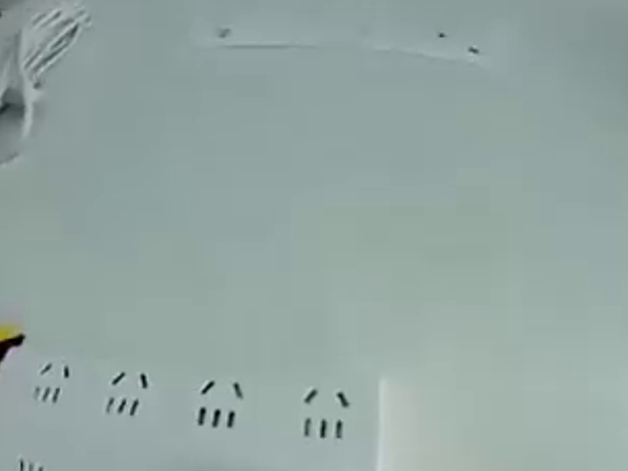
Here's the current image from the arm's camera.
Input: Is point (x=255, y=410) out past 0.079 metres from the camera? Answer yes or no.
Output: yes
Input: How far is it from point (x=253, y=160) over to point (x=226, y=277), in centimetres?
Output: Close to 8.9 centimetres.
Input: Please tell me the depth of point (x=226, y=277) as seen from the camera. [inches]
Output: Roughly 9.4 inches.
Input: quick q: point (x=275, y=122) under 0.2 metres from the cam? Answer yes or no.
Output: no
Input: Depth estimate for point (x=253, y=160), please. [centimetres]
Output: Looks like 28.8 centimetres.
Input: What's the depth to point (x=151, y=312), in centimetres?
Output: 22.8 centimetres or so.
